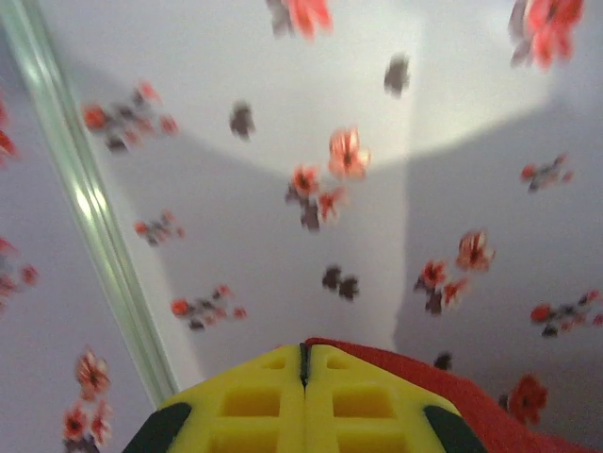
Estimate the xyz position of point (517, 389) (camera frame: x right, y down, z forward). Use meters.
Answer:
(0.373, 0.281, 0.632)

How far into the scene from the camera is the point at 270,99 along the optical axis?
0.469m

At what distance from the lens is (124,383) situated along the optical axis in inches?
21.25

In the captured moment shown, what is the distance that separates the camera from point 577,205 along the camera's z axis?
20.37 inches

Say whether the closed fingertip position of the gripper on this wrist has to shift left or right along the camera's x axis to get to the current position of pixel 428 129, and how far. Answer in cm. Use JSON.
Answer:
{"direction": "right", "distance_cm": 16.5}

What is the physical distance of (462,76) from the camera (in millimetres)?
459

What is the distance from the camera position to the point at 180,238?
53.7cm

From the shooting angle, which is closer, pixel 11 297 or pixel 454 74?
pixel 11 297

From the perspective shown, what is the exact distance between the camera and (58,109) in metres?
0.452

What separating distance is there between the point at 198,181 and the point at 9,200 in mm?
208

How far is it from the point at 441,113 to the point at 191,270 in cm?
41.2

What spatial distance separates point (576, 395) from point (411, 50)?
0.638 m

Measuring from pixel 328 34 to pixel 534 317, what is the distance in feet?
1.719

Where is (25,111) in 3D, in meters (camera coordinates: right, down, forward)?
(-0.322, -0.133, 0.428)

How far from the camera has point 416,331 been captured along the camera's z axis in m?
0.594

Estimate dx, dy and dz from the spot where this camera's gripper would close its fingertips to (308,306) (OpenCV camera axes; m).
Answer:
(0.010, 0.095, 0.484)

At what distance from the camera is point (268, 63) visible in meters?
0.454

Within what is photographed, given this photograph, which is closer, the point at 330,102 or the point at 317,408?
the point at 317,408

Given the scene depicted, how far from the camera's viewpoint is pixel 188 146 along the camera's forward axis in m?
0.489

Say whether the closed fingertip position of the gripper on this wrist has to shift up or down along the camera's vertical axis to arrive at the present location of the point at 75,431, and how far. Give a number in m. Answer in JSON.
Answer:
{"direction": "down", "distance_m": 0.213}

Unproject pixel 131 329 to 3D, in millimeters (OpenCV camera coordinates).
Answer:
(-258, 157, 559)

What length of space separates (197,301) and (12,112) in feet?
1.101

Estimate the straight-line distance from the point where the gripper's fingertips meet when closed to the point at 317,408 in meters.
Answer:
0.032

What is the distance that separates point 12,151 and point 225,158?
0.772 feet

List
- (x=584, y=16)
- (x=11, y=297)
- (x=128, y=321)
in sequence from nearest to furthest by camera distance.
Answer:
1. (x=11, y=297)
2. (x=584, y=16)
3. (x=128, y=321)

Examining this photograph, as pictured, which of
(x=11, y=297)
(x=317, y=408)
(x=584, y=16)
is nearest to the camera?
(x=317, y=408)

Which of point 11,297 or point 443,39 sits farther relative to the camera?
point 443,39
